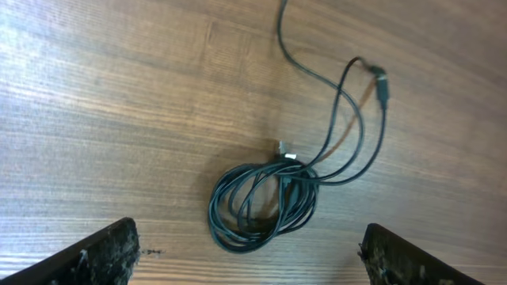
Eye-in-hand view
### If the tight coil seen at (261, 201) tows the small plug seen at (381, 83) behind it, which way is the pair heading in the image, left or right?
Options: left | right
left

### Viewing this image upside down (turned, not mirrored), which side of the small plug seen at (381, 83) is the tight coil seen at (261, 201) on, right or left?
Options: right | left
right

